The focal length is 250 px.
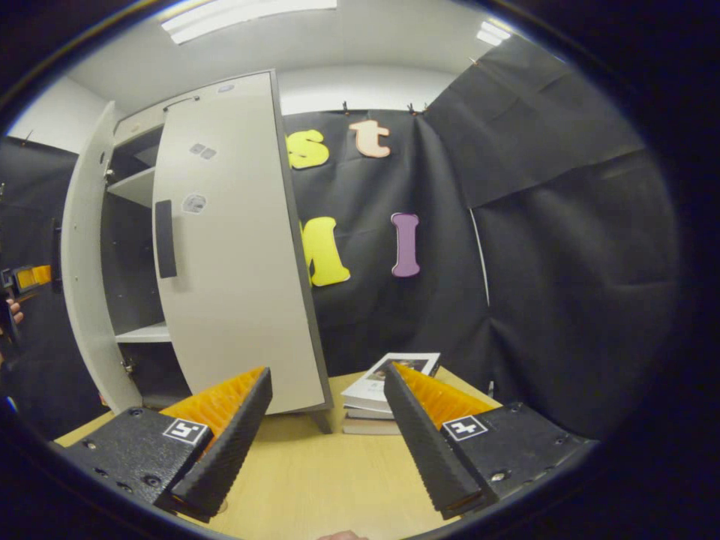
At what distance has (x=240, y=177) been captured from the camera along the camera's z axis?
0.371 m

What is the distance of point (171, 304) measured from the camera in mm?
317

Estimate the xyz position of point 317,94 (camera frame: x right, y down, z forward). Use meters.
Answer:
(-0.184, -1.147, 1.023)

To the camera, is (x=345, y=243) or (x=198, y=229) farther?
(x=345, y=243)

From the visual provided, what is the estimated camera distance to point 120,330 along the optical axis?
350 millimetres

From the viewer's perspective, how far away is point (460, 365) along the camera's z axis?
0.982m

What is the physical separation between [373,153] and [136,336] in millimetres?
1152

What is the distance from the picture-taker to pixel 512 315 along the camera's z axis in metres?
0.833

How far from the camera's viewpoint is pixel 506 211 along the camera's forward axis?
31.30 inches

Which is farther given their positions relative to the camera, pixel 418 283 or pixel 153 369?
pixel 418 283

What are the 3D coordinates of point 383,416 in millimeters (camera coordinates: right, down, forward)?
(67, 364, 440)

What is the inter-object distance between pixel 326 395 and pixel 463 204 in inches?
38.46

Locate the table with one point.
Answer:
(320, 464)

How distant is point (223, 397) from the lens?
89 millimetres

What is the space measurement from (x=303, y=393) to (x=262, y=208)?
406 mm

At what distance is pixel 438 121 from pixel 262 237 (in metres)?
1.131

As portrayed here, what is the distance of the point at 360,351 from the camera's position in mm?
967

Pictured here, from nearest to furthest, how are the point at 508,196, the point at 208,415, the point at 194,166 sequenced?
the point at 208,415
the point at 194,166
the point at 508,196
